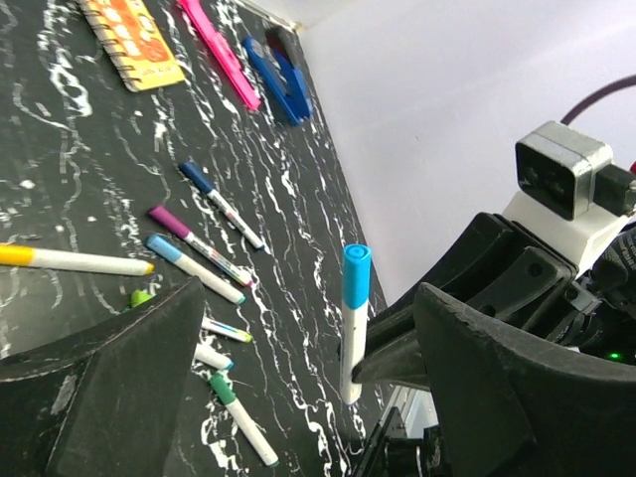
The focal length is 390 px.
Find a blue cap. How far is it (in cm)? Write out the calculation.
Location: (356, 268)
Edge pixels: (343, 277), (370, 277)
Size in the image = 370 − 343 = 27 px
Physical size ≈ 1.2 cm
Depth = focal length × physical size ÷ size in the image = 390 × 1.2 ÷ 27 = 17.3 cm
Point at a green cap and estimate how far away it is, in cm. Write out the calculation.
Location: (226, 395)
Edge pixels: (214, 374), (230, 403)
Size in the image = √((230 − 214)² + (403 − 374)²) = 33 px
Physical size ≈ 3.2 cm
Depth = focal length × physical size ÷ size in the image = 390 × 3.2 ÷ 33 = 37.8 cm
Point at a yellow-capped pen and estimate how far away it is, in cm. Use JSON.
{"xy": [16, 255], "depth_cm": 24.4}
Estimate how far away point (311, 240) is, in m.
0.606
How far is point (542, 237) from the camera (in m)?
0.227
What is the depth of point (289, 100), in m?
0.636
